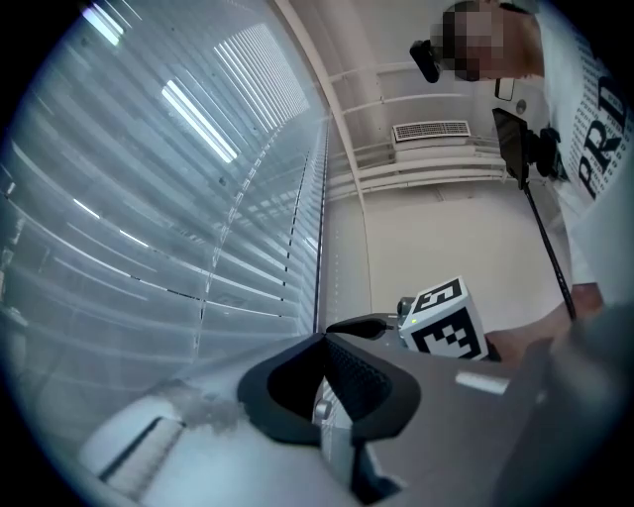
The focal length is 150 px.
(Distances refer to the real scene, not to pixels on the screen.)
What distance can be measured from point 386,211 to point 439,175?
0.821 metres

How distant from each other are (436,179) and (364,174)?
3.167 feet

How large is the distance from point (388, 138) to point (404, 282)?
6.302 feet

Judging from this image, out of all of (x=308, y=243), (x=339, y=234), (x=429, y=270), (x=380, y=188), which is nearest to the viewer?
(x=308, y=243)

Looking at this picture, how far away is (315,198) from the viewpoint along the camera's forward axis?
0.326 metres

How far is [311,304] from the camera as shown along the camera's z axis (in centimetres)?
23.4

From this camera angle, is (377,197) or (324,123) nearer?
(324,123)

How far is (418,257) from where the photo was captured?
1463mm

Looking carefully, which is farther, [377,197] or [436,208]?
[377,197]

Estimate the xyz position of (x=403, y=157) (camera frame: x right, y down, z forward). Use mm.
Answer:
(974, -1097, 1424)

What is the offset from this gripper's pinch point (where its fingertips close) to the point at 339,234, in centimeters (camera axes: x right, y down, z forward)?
(6.3, -11.9, 41.7)

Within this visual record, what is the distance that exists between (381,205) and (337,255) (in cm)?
179.2

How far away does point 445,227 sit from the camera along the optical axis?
4.905 ft

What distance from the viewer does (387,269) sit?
151.0cm

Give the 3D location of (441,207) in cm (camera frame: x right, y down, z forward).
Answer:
(162.0, -60.0, 161.9)

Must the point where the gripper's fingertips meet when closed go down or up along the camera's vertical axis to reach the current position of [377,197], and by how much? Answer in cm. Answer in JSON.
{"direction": "up", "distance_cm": 85.4}

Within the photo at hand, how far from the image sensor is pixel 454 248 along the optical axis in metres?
1.361

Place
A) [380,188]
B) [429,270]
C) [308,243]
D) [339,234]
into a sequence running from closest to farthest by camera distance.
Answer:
[308,243]
[339,234]
[429,270]
[380,188]

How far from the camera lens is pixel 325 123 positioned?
22.33 inches

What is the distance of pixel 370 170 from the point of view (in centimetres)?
153.3

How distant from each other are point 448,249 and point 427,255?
0.284 metres

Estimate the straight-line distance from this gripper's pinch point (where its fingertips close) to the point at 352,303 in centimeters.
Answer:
51.0

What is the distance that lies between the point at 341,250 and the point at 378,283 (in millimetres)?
1139

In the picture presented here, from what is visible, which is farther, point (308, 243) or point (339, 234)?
point (339, 234)

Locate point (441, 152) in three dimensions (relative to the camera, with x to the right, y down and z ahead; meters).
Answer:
(1.416, -1.171, 1.247)

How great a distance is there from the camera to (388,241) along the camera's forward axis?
1.656 metres
